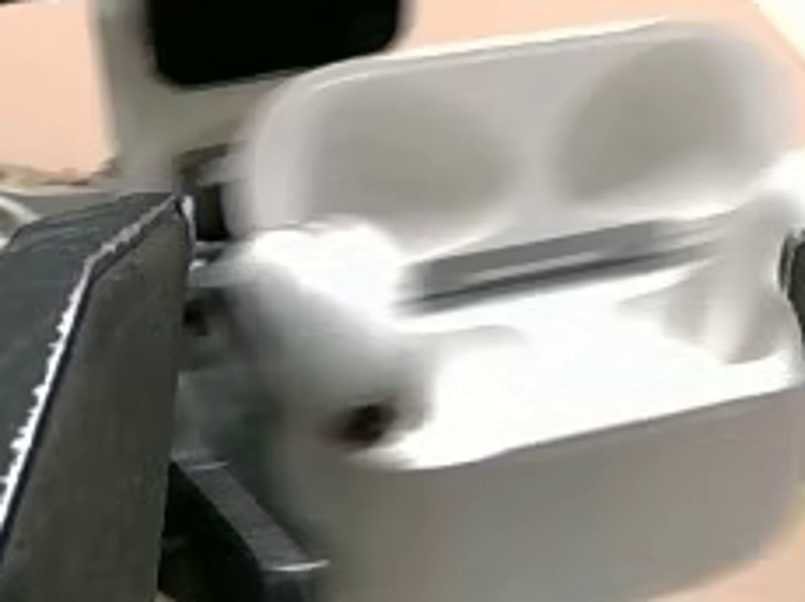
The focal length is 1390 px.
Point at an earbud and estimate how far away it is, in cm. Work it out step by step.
Position in the image: (320, 292)
Endpoints: (257, 354), (407, 318)
Span in pixels = sqrt((407 - 257)**2 + (354 - 318)**2) = 154 px
Real span ~ 1.5 cm
Depth = focal length * real span / span in pixels = 1390 * 1.5 / 154 = 13.5 cm
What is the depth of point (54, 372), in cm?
6.9
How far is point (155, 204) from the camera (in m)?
0.10
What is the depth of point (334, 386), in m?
0.12
